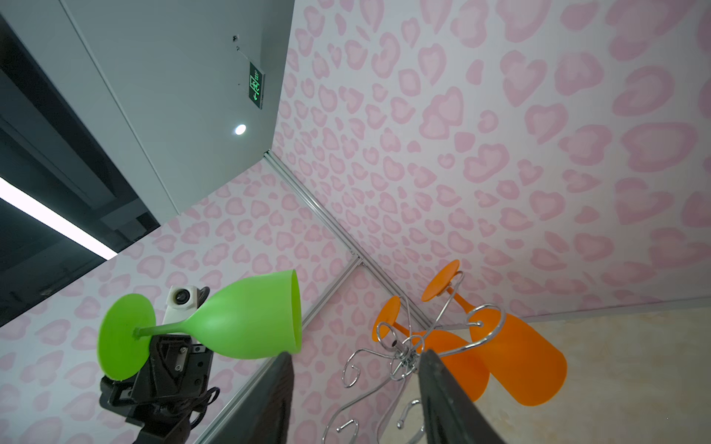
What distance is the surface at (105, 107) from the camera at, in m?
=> 1.508
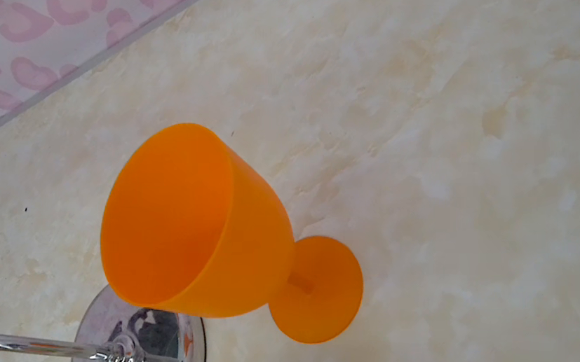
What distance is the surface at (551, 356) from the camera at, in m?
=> 0.272
